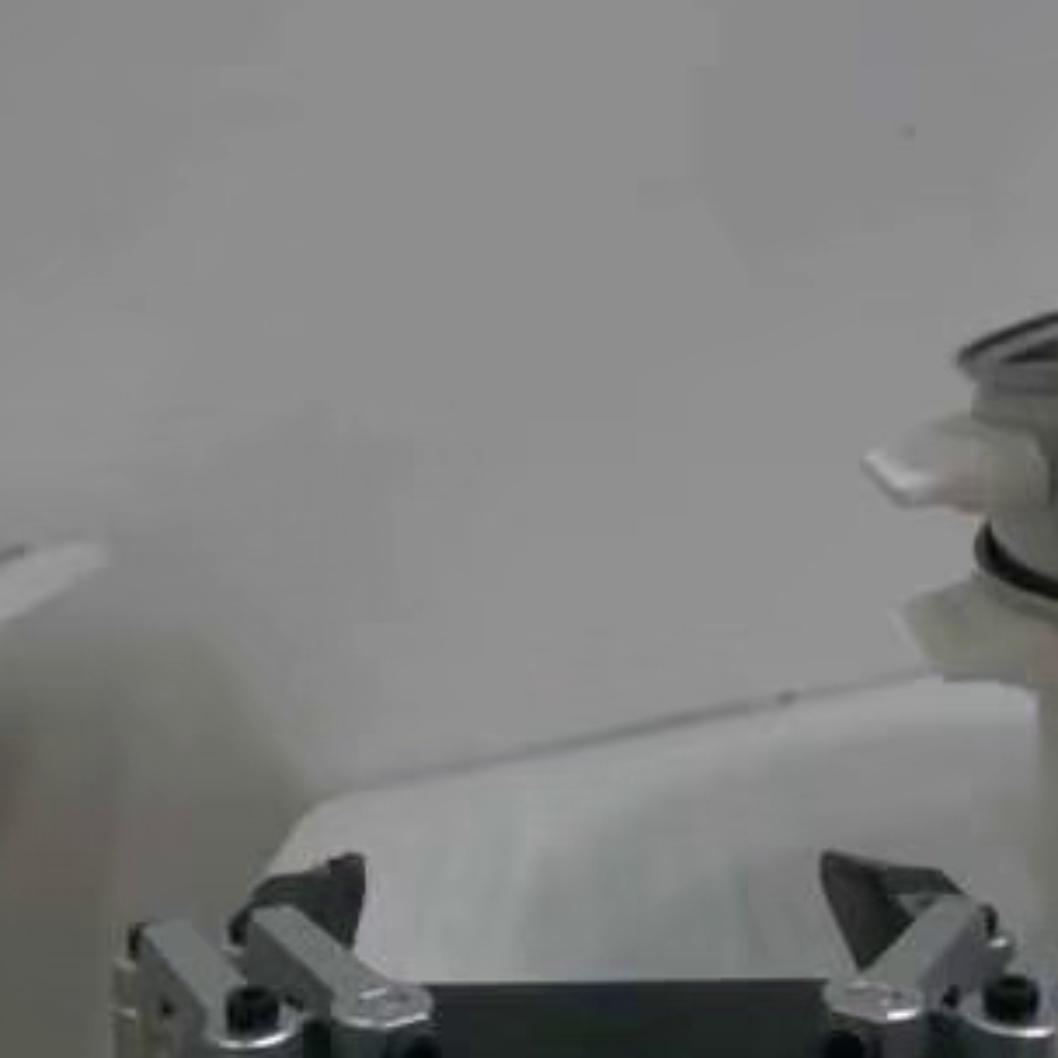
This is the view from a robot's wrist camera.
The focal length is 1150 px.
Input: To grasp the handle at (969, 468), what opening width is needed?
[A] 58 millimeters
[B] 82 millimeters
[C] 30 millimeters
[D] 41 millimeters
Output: [A] 58 millimeters
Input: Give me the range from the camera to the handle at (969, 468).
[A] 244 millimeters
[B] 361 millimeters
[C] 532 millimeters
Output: [B] 361 millimeters
